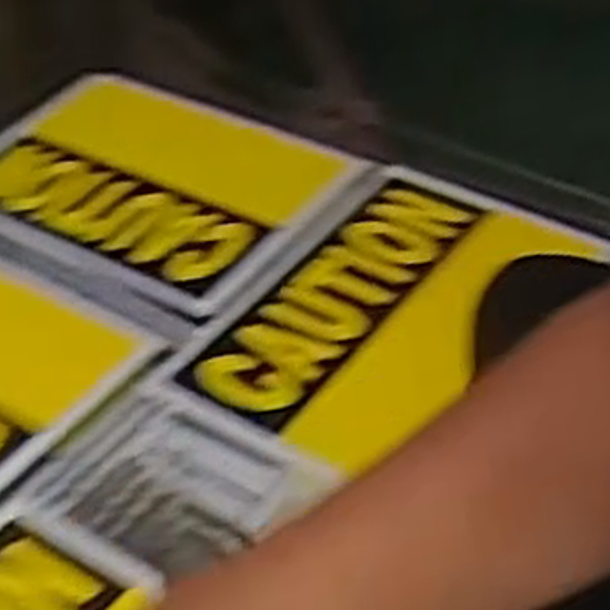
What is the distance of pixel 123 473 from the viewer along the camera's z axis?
1.045 metres

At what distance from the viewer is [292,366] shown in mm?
1028

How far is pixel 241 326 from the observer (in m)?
1.079

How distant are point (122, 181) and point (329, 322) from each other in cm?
28.5

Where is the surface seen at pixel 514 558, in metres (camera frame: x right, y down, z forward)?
(0.062, 0.076, 0.367)

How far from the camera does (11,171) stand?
1254mm

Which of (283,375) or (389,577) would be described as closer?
(389,577)

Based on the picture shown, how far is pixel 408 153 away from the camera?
48.46 inches

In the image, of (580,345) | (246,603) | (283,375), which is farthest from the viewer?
(283,375)

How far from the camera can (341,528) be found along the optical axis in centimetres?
34.1

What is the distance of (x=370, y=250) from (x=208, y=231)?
0.152m

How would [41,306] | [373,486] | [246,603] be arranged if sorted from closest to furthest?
[246,603] → [373,486] → [41,306]

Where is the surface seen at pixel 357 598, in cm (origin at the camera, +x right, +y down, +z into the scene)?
(1.3, 7.4, 31.2)

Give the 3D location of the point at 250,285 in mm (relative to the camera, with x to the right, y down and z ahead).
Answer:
(-47, -17, 1113)

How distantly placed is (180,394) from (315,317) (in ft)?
0.441

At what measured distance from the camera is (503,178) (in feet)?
3.906

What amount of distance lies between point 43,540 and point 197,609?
0.641 meters

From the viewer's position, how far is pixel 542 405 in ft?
1.309

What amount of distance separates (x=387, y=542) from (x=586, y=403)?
10.0cm

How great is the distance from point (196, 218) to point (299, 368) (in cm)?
22.3

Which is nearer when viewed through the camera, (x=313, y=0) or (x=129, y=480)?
(x=129, y=480)

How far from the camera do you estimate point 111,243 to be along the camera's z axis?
1.183m

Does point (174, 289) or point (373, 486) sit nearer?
point (373, 486)
